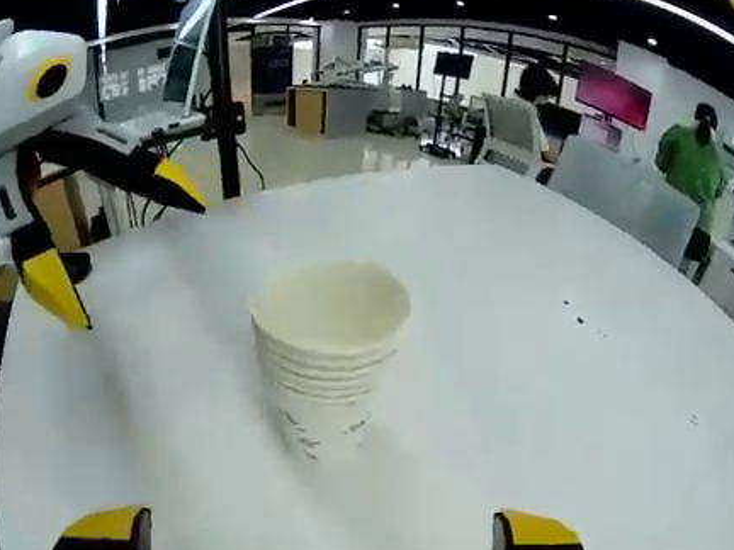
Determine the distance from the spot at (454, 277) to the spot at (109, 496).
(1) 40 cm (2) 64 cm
1

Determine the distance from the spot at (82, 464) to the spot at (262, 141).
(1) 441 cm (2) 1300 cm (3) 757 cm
1

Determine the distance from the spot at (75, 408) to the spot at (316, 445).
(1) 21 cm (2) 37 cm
1

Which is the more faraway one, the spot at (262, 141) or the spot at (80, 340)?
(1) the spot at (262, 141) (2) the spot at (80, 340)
1

